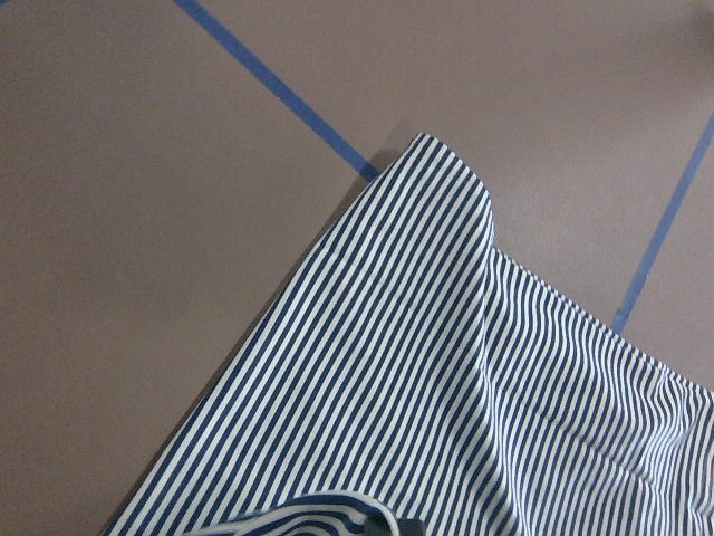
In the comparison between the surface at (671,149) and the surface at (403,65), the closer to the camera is the surface at (403,65).
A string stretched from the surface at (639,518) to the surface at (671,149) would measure 279 millimetres.
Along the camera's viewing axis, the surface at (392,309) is 299 millimetres out.
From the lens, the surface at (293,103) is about 309 millimetres away.
